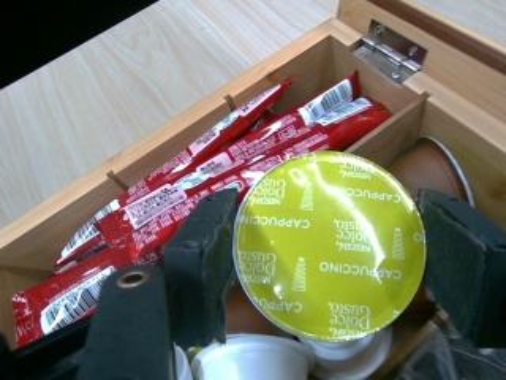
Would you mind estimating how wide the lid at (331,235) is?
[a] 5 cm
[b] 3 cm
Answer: a
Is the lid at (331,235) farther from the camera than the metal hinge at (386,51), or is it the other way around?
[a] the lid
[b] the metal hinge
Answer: b
